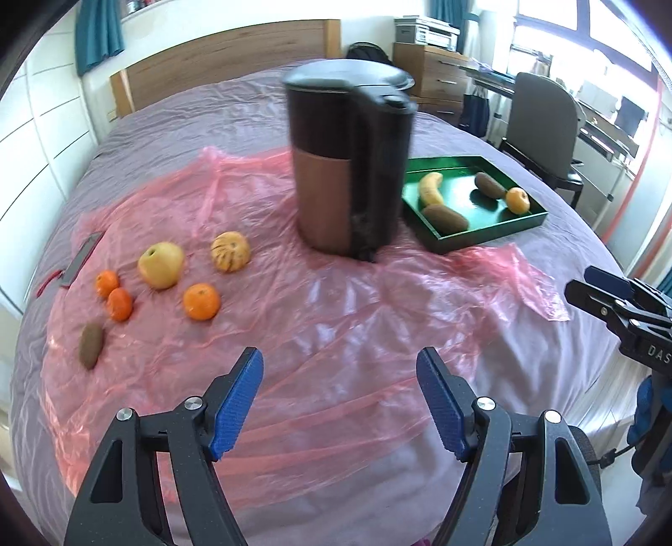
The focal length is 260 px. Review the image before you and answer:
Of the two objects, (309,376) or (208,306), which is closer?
(309,376)

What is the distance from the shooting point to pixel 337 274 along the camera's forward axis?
1.004 ft

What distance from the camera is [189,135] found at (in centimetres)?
68.9

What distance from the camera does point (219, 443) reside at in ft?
0.201

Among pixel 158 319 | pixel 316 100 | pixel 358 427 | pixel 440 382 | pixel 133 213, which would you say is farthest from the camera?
pixel 133 213

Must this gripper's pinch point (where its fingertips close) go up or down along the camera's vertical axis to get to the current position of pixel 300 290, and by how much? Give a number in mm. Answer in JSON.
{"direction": "up", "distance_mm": 27}

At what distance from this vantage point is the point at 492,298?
0.262 metres

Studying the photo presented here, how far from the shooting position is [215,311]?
11.20 inches

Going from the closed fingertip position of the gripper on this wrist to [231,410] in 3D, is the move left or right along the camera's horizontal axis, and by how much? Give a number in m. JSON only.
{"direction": "left", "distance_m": 0.036}

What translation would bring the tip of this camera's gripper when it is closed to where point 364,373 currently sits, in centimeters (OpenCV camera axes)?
(2.6, 5.0, 10.4)

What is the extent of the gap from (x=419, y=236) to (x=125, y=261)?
48.0 cm

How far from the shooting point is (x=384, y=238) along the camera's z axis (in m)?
0.243

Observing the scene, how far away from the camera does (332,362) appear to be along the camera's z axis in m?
0.242

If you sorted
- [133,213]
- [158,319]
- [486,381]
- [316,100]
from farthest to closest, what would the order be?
[133,213] > [158,319] > [486,381] > [316,100]

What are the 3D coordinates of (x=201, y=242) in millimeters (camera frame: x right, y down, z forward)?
(-202, -62, 345)

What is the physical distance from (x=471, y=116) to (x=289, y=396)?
1960 mm

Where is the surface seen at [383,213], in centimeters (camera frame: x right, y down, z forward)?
(4.0, -6.1, 21.6)

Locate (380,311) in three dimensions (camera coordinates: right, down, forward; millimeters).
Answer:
(48, 31, 279)

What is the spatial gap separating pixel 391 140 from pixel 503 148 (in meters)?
1.360

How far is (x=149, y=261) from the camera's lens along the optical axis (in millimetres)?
284

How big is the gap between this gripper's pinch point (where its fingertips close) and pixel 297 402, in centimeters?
12.0

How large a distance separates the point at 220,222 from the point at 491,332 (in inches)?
15.92

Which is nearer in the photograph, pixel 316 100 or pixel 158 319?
pixel 316 100

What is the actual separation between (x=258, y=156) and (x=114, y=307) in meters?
0.393

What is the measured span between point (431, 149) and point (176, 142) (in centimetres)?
80.2

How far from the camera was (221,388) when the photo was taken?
8.0 cm

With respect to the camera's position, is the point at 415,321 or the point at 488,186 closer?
the point at 415,321
